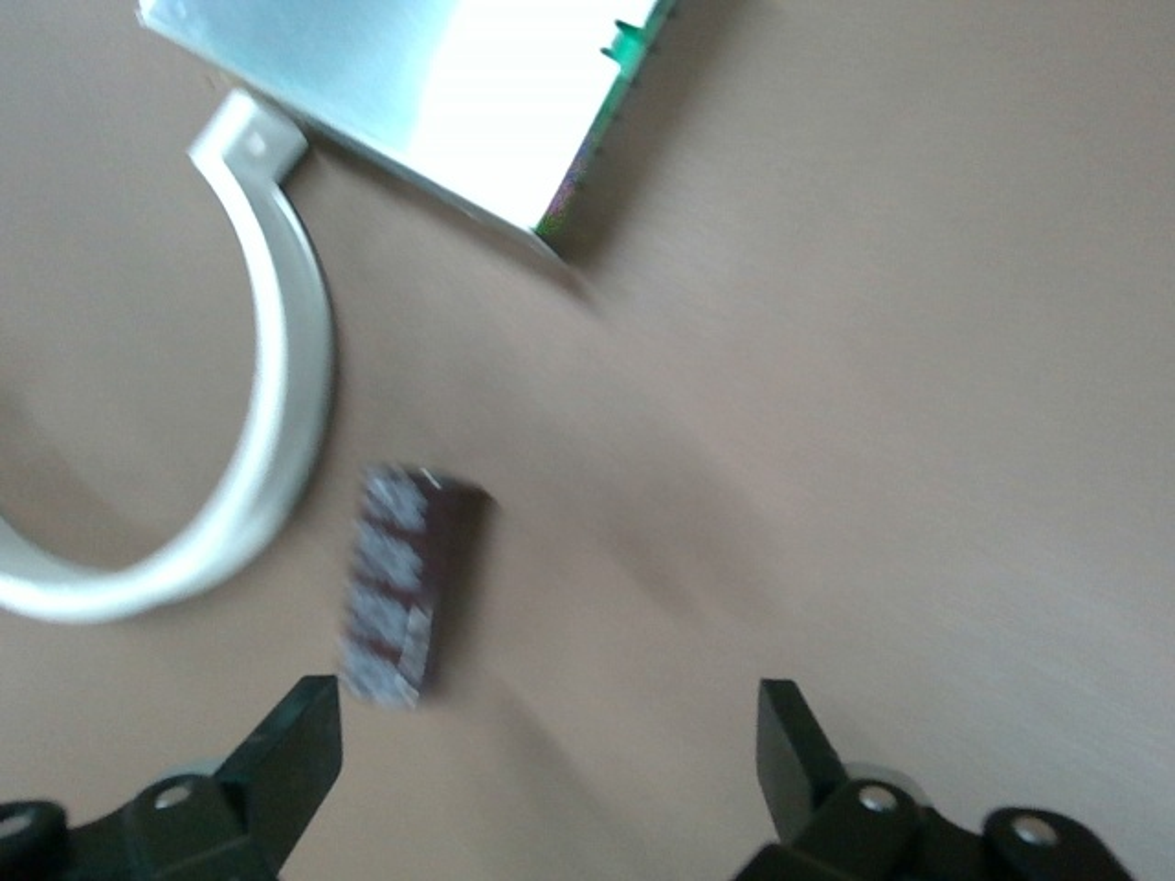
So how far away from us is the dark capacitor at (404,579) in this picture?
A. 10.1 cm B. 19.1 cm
B.
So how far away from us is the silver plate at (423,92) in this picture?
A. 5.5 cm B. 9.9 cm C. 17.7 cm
C.
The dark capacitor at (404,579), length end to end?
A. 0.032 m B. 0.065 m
B.
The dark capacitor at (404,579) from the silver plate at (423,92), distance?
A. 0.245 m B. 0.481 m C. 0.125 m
C.
